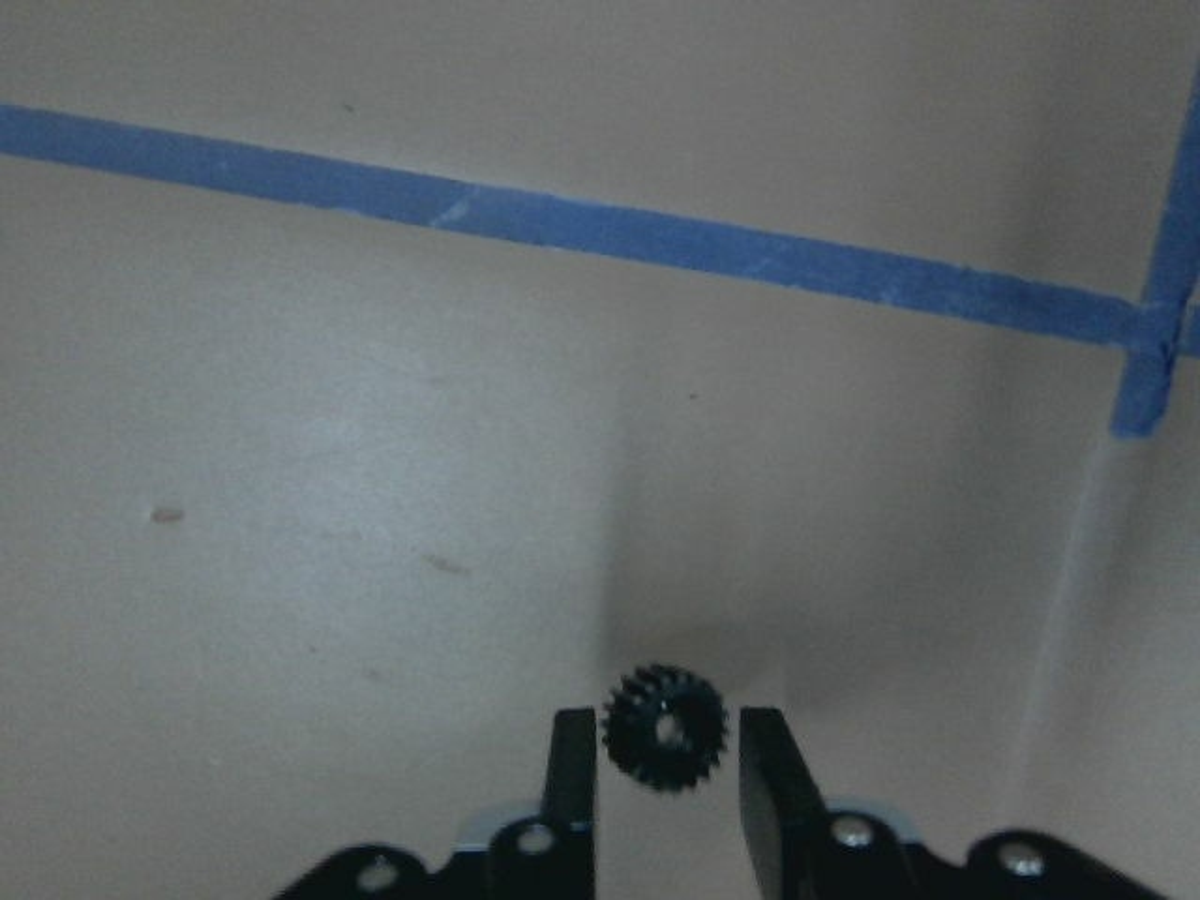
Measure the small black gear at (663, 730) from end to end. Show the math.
Real size ~ 2.3 cm
Opposite edges: (638, 781), (692, 673)
Apparent size = sqrt((692 - 638)**2 + (781 - 673)**2) = 121 px
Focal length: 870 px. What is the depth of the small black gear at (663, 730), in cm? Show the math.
Depth = focal length * real size / apparent size = 870 * 2.3 / 121 = 16.5 cm
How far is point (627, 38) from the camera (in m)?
0.168
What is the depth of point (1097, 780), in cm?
18.1
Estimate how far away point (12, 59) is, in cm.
17.4
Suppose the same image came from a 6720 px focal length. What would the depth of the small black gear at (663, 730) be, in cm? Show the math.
Depth = focal length * real size / apparent size = 6720 * 2.3 / 121 = 127.7 cm
